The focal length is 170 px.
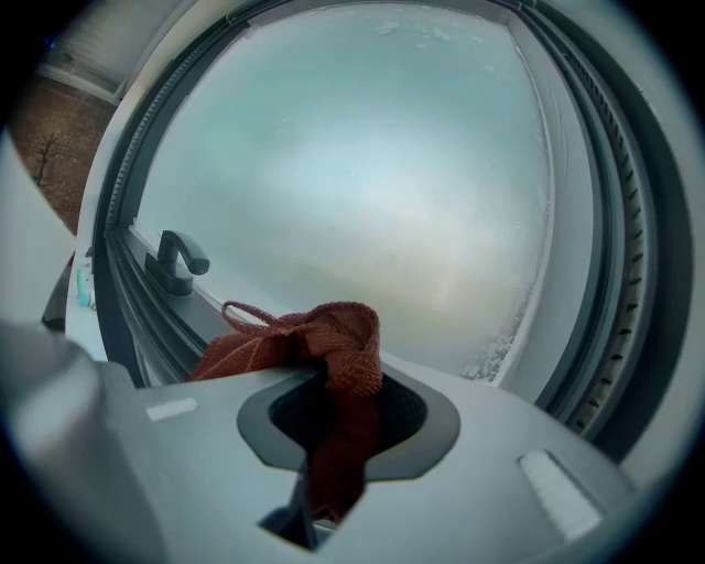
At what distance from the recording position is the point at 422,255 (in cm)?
12.0

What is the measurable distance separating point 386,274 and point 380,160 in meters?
0.096

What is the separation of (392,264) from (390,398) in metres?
0.089

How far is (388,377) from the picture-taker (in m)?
0.074

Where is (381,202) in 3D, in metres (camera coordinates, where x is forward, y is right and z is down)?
(0.124, 0.024, -0.058)

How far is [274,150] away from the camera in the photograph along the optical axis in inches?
5.51

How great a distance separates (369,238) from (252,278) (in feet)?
0.381

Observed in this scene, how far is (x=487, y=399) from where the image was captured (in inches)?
4.13

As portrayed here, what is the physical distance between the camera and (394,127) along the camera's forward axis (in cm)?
11.7

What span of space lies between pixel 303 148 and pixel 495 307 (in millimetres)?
222

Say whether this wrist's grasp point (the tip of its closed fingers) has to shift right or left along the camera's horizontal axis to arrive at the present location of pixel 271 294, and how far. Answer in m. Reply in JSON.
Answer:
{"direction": "left", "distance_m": 0.066}

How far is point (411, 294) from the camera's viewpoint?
4.85 inches

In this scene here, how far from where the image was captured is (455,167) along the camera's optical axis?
0.363 ft

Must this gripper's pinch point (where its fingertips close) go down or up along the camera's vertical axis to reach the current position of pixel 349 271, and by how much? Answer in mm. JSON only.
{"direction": "up", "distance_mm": 57}

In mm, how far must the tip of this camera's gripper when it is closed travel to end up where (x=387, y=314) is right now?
47

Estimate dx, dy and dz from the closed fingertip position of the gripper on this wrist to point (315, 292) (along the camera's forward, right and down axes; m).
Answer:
(0.031, -0.023, -0.039)

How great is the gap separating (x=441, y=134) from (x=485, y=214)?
8.0 cm

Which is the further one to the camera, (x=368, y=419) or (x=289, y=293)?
(x=289, y=293)

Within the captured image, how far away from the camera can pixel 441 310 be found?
119 millimetres

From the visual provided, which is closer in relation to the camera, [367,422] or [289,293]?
[367,422]

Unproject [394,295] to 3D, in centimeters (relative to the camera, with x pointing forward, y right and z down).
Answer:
(12.6, 3.4, 1.5)

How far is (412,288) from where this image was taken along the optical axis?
12.3cm

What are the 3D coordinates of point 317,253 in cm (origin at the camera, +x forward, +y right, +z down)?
(13.5, -2.7, -1.8)

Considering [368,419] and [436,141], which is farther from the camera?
[436,141]

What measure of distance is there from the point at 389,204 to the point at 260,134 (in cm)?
17.3
